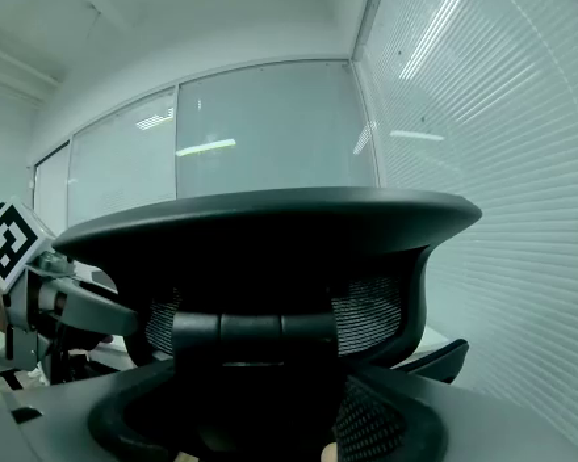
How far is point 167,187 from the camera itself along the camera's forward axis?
119.8 cm

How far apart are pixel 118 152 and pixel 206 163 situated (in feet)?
2.75

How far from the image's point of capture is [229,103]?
1250 millimetres

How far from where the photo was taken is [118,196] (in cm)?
119.6

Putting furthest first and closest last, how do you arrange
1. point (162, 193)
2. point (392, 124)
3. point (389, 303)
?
1. point (162, 193)
2. point (392, 124)
3. point (389, 303)

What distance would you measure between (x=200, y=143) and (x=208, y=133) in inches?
3.54

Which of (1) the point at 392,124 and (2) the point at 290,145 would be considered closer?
(1) the point at 392,124

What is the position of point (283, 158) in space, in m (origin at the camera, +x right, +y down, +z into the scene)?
(-0.030, -0.451, 1.214)

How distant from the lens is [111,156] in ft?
4.02

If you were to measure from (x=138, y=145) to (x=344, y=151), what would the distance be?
58.32 inches

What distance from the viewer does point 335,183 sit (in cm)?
120.4

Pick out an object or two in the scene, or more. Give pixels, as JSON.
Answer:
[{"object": "backrest", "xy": [271, 242]}]

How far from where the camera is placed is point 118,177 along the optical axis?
120.9cm

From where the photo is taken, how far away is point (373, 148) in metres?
1.20

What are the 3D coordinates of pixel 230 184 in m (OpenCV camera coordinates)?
(-0.357, -0.297, 1.200)

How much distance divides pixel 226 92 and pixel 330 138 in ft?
2.62

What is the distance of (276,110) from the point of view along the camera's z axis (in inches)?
48.98

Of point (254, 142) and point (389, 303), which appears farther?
point (254, 142)
